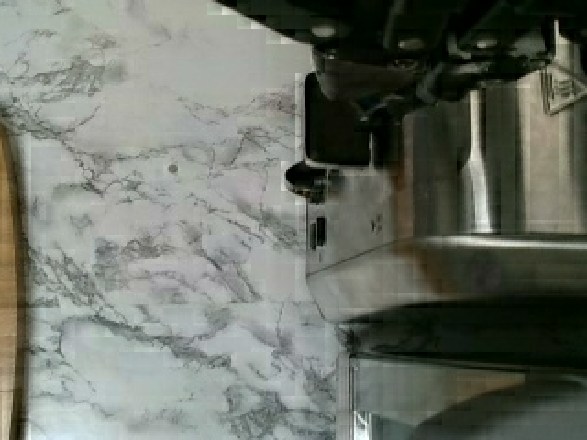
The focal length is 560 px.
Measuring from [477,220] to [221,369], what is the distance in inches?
7.96

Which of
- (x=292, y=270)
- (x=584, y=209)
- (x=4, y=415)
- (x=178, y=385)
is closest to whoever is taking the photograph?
(x=584, y=209)

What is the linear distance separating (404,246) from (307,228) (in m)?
0.142

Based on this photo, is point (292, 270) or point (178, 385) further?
point (292, 270)

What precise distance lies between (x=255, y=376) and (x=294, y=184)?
12.2 cm

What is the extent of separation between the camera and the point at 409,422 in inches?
9.50

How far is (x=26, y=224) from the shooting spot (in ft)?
1.098

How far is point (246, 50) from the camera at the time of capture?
385 millimetres

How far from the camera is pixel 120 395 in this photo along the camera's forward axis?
1.077ft

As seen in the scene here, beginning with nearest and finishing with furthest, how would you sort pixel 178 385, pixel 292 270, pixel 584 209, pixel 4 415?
pixel 584 209 → pixel 4 415 → pixel 178 385 → pixel 292 270

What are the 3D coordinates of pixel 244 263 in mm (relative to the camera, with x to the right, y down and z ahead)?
(-31, 27, 357)

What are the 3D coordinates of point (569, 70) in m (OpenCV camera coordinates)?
(0.097, -0.052, 0.201)

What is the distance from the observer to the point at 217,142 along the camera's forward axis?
368 mm

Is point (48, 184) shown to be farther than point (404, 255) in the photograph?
Yes

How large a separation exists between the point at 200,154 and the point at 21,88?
0.118 meters

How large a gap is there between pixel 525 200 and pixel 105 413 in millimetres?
256

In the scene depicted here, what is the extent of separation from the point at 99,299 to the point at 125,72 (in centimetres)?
14.6

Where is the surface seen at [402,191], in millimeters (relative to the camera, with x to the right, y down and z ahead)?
(41, -11, 215)

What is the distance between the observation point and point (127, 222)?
1.138 feet

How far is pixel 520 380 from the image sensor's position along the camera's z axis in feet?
0.600

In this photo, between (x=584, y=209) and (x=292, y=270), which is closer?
(x=584, y=209)

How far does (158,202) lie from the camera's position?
1.159 feet

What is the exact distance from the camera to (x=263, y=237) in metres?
0.362
